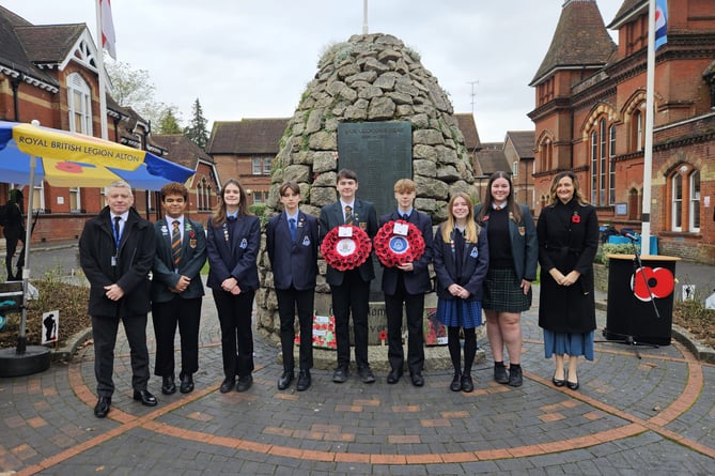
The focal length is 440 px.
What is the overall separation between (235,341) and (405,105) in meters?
3.73

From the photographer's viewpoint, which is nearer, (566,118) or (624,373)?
(624,373)

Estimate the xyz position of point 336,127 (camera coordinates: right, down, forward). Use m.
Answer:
(-0.29, -1.50, 6.03)

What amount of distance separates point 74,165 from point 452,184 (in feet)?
18.0

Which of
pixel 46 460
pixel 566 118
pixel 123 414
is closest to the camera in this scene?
pixel 46 460

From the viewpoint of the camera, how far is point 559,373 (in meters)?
4.69

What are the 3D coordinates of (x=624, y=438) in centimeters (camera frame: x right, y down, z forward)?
(218, 163, 360)

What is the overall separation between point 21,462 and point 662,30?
43.3 ft

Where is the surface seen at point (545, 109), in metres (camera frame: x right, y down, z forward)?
(14.07, -9.59, 33.06)

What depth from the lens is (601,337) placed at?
6457 mm

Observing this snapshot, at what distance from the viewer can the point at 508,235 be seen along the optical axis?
450 cm

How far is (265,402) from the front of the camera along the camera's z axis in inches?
169

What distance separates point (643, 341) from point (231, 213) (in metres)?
5.61

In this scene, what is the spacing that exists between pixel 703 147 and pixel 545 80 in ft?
62.5

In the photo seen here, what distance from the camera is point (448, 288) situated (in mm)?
4406

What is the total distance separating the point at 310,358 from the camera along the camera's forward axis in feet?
15.6

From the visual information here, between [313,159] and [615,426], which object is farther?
[313,159]

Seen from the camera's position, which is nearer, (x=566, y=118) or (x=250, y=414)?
(x=250, y=414)

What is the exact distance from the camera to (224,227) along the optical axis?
450 cm

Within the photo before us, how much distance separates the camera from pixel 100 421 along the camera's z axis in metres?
3.90

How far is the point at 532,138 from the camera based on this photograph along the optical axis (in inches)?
1992

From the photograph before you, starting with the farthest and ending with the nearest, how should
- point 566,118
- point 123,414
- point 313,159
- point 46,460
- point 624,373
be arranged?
point 566,118 > point 313,159 > point 624,373 > point 123,414 > point 46,460

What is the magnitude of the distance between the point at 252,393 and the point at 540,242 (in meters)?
3.38
